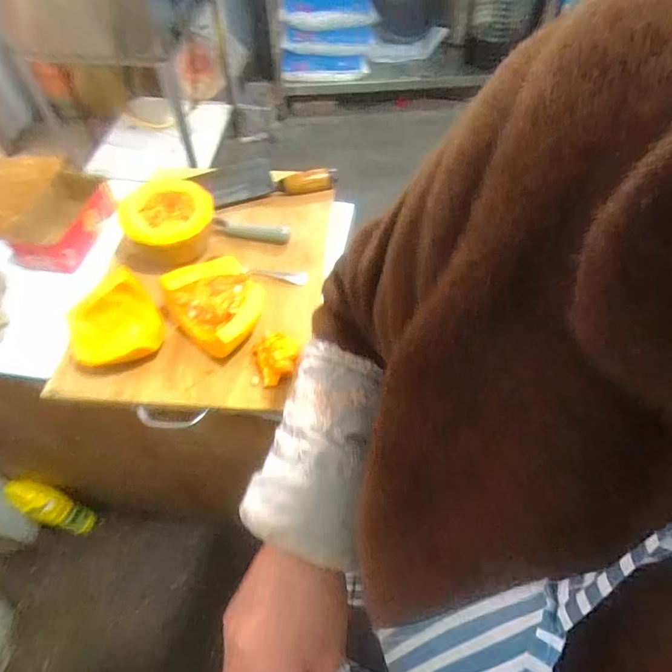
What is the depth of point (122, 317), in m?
0.509
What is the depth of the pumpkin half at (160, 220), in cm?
62.0
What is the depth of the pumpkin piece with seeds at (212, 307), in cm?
54.6
